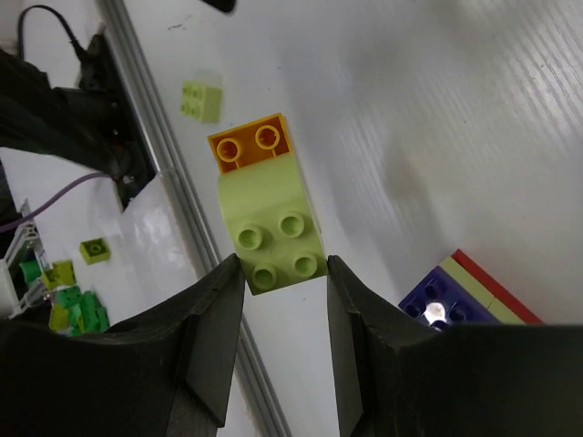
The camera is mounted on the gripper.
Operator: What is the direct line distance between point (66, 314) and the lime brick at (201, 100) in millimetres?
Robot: Approx. 577 mm.
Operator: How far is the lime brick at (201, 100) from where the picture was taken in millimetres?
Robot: Approx. 319 mm.
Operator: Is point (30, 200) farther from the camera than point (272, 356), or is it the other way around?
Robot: Point (30, 200).
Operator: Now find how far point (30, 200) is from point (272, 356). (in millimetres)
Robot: Approx. 696 mm.
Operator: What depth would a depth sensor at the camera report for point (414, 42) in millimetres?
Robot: Approx. 214 mm.
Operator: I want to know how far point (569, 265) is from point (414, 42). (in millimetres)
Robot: Approx. 152 mm.
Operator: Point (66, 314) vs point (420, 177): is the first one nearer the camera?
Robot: No.
